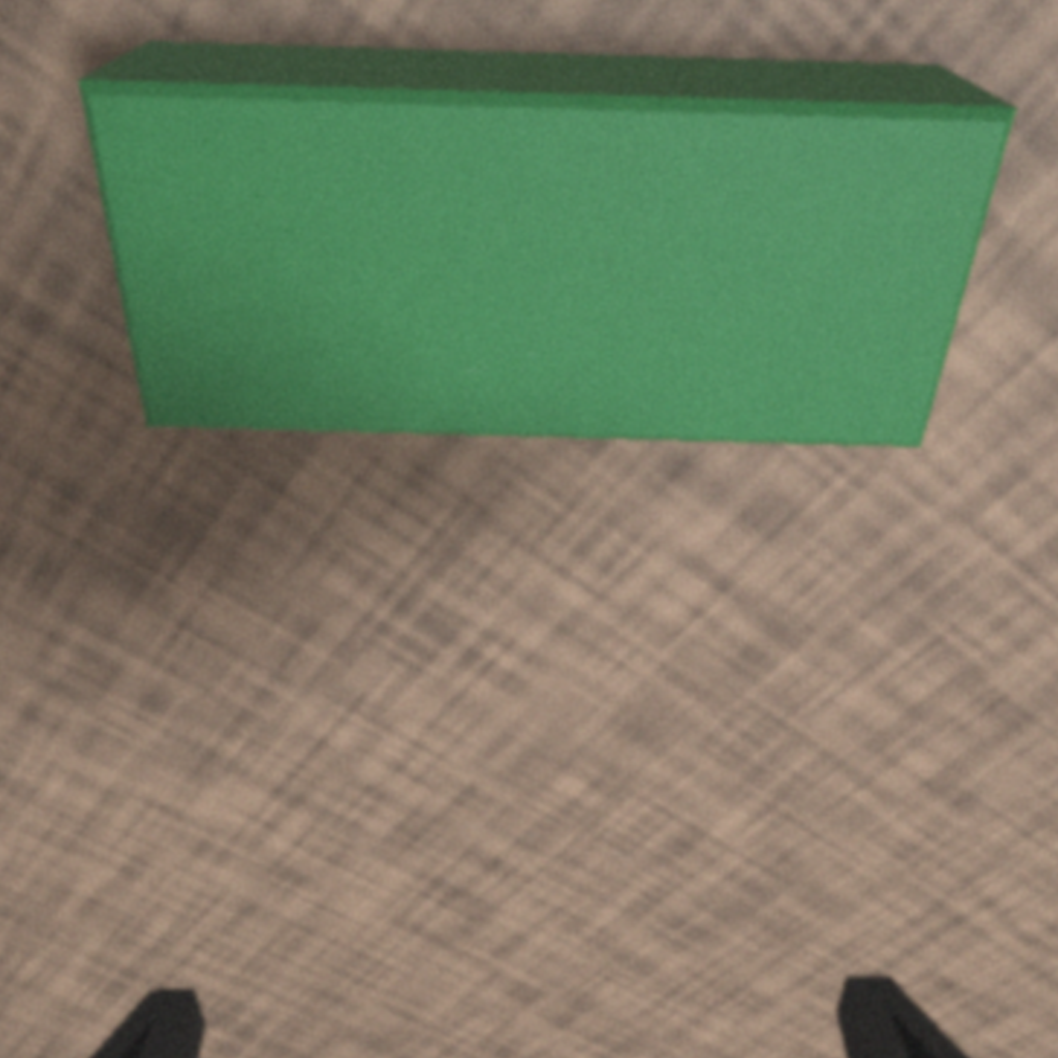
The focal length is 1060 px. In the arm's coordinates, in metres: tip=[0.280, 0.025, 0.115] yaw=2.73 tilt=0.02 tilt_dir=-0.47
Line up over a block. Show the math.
Block: at (542, 239)
Where the gripper would land: (522, 445)
Error right in the picture ≈ 0.004 m
Error up in the picture ≈ 0.049 m
Picture right, in the arm's axes = (cos(yaw), sin(yaw)) = (cos(2.73), sin(2.73)) = (-0.916, 0.400)
Picture up, in the arm's axes = (-sin(yaw), cos(yaw)) = (-0.400, -0.916)
Move = error right · picture right + error up · picture up = 0.004 · (-0.916, 0.400) + 0.049 · (-0.400, -0.916) = (-0.023, -0.043) m
New position = tip + move = (0.280, 0.025) + (-0.023, -0.043) = (0.257, -0.018) m
Length of the move = √((-0.023)² + (-0.043)²) = 0.049 m
Lined up before the move (within 0.02 m)? 0.049 ≥ 0.02, so no
